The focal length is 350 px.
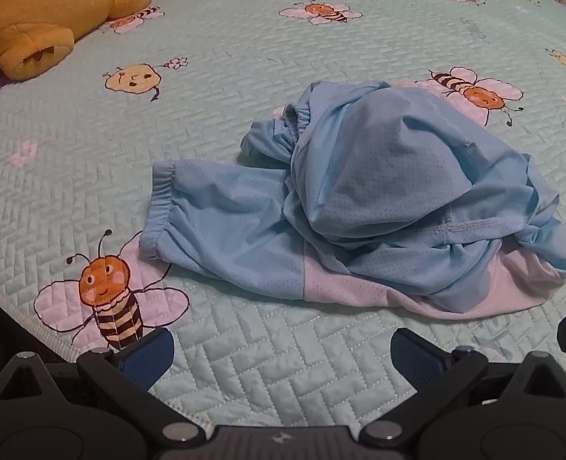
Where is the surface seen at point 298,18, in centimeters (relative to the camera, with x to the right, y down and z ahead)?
(2.6, -36.0, 50.9)

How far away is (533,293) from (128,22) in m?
0.786

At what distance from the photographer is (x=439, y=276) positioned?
22.0cm

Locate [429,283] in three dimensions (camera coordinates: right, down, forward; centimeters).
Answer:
(9.9, 3.6, 21.8)

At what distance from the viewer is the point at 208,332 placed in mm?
226

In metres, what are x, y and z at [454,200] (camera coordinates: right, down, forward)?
(0.124, -0.022, 0.229)

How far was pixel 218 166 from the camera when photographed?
0.277 m

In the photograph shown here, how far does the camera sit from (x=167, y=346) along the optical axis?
0.123 meters

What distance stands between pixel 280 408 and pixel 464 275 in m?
0.156

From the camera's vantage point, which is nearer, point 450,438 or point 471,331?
point 450,438

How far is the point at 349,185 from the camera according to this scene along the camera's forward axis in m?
0.215

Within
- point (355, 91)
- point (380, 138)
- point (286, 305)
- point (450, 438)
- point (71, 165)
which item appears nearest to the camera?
point (450, 438)

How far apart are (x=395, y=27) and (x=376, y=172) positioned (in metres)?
0.450

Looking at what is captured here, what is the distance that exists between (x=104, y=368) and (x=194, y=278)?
17.1 cm

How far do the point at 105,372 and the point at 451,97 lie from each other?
445 millimetres

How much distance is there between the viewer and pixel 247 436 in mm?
57

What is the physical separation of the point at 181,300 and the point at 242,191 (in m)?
0.097

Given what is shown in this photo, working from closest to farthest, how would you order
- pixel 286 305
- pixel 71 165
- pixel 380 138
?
pixel 380 138 < pixel 286 305 < pixel 71 165

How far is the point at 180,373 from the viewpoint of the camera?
21.2cm

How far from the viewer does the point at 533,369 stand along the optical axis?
0.223 ft

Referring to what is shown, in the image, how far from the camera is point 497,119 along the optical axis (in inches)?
13.99

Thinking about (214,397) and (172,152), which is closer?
(214,397)

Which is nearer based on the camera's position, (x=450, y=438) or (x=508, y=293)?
(x=450, y=438)
